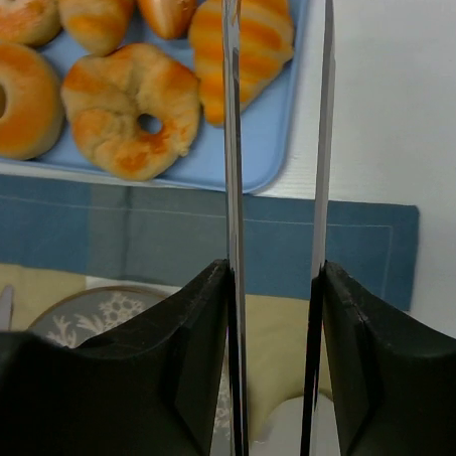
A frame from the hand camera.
The remaining forward travel before the fingers are even with the grey reindeer plate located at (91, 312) is 7.1 cm.
The gap between the jaw tips and the bread located at (95, 0) is about 26.6 cm.
In the photo, the grey reindeer plate is found to the left of the gripper.
The arm's lateral step to align the jaws with the blue tray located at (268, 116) is 0.6 cm to the left.
